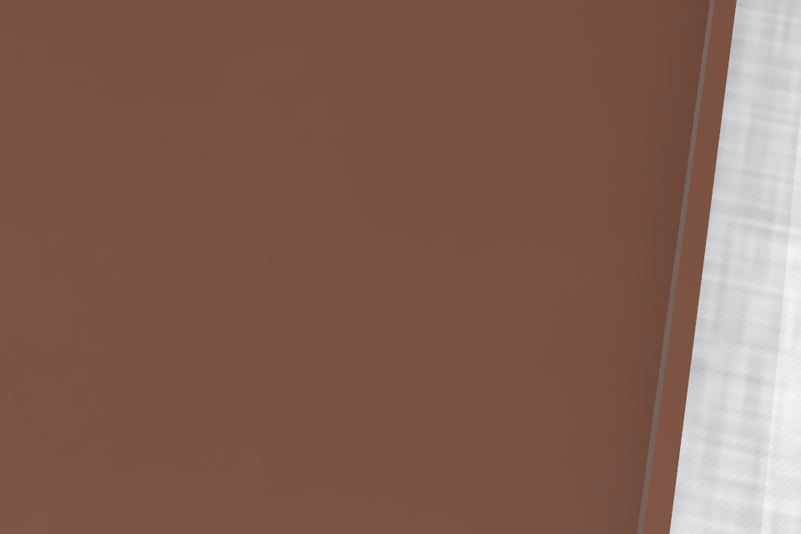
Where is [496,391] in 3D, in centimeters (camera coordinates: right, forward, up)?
(2.6, 49.5, -3.4)

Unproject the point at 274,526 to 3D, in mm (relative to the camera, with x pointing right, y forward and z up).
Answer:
(-33, 469, -67)

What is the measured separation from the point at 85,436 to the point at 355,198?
10.7cm

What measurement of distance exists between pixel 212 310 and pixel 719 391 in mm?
142

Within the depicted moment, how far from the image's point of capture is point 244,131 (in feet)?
1.774

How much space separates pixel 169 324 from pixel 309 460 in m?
0.057

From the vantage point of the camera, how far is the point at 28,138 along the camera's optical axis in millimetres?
535

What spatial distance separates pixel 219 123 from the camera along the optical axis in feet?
1.779

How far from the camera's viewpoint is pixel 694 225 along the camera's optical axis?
0.512m

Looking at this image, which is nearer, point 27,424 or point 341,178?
point 27,424

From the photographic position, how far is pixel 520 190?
1.751 ft

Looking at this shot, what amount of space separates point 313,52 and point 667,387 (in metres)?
0.159

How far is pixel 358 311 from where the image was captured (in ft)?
1.664

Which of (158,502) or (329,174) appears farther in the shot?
(329,174)

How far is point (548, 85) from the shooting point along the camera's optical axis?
1.827ft

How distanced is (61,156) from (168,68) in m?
0.045

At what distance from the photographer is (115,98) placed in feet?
1.789

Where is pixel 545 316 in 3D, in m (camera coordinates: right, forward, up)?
(0.041, 0.510, -0.014)

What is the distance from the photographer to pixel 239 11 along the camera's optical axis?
567 millimetres

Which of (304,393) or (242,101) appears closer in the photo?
(304,393)

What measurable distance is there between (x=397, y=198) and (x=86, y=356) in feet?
0.334
